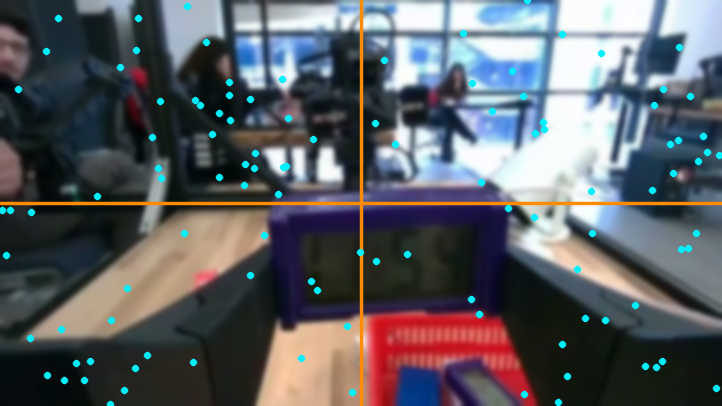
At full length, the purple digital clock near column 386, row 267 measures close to 60 mm.
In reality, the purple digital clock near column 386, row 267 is 34 mm wide.
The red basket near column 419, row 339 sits 315 mm from the camera.
